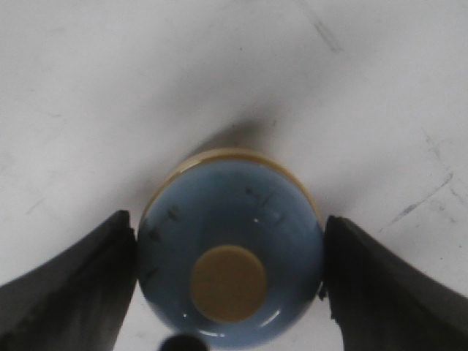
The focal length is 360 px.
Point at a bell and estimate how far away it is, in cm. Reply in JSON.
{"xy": [230, 248], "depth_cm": 9.1}
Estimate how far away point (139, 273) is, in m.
0.103
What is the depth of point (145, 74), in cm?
15.4
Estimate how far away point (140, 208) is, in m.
0.157
